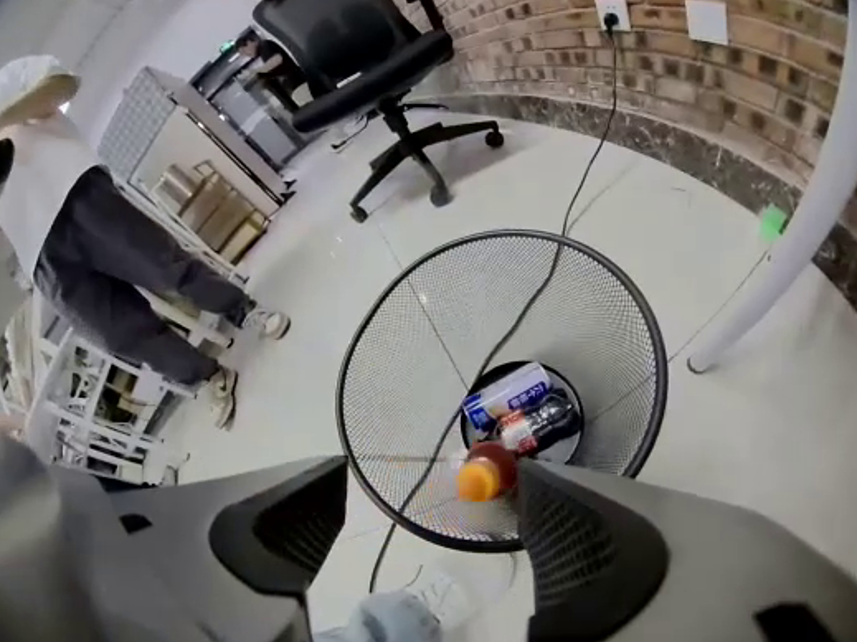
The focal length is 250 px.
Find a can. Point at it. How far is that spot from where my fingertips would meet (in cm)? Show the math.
Where the fingertips would meet: at (418, 449), depth ≈ 10.7 cm
Can: at (522, 387), depth ≈ 35.0 cm
Ahead = object depth - fingertip depth = 35.0 - 10.7 = 24.3 cm
Right of the fingertips ≈ 13.8 cm
Down from the fingertips ≈ 2.8 cm
Total distance = √(ahead² + right² + down²) = √(24.3² + 13.8² + 2.8²) = 28.1 cm
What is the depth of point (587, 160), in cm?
59.6
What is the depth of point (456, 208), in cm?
72.3
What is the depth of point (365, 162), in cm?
142.6
